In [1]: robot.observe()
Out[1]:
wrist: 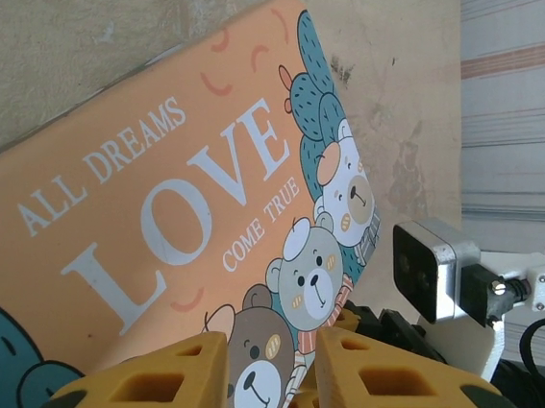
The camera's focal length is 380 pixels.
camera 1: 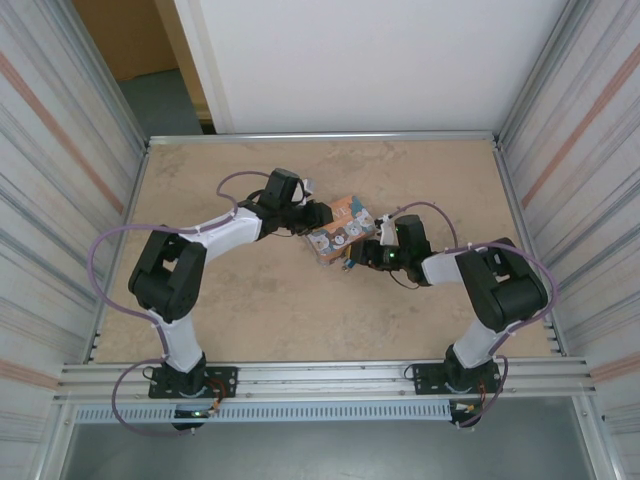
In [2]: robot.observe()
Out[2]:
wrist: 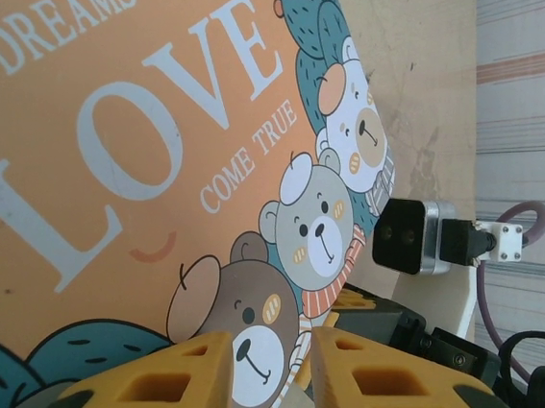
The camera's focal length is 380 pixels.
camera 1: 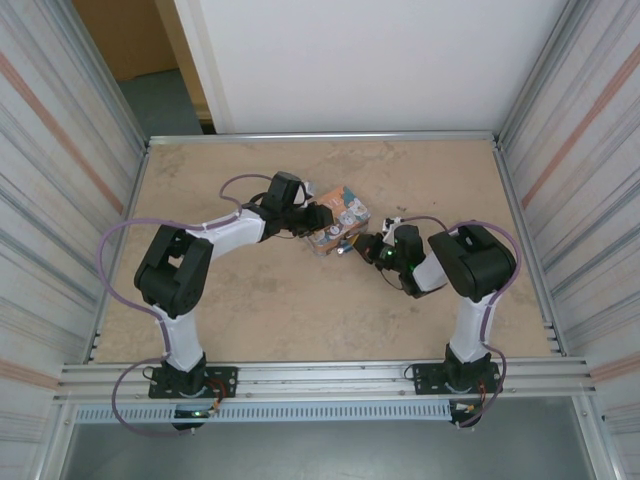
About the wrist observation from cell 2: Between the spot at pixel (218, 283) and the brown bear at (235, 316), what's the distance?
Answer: 0.5 in.
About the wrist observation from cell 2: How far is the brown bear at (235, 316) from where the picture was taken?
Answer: 4.1 in.
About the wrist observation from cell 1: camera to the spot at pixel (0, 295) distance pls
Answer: 2.9 in.
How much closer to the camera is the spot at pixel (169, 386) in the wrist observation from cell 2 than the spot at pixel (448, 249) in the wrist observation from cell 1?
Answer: 4.0 in.
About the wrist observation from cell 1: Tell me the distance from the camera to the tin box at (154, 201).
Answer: 4.0 in.
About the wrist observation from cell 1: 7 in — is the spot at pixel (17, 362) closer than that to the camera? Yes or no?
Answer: Yes.
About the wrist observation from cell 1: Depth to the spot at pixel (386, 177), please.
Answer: 14.5 in.
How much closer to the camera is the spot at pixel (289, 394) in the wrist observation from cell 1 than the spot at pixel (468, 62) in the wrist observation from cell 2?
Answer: 13.4 in.
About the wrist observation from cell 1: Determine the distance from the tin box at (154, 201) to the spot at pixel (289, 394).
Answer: 3.8 in.
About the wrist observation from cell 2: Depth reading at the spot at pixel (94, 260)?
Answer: 2.9 in.
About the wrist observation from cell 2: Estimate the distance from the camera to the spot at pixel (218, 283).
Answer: 3.9 in.
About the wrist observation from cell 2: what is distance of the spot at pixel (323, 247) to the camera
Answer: 5.2 in.
